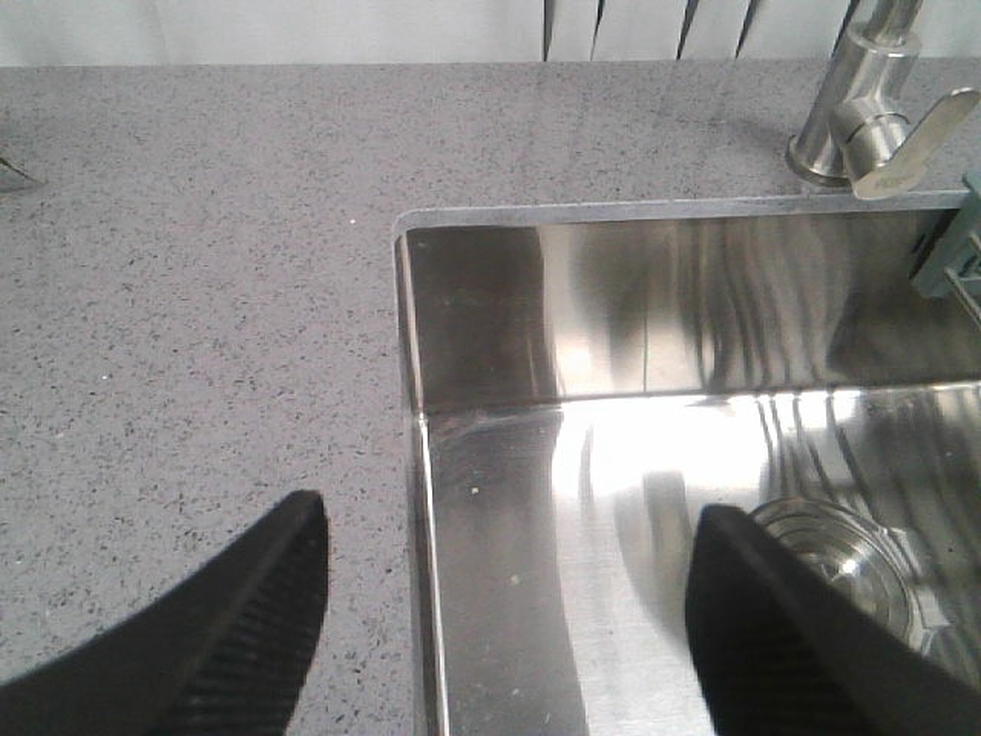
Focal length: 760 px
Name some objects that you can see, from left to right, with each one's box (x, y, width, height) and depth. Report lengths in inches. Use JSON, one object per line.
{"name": "stainless steel sink", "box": [397, 202, 584, 534], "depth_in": 24.4}
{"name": "metal faucet", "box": [786, 0, 195, 199], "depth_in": 17.3}

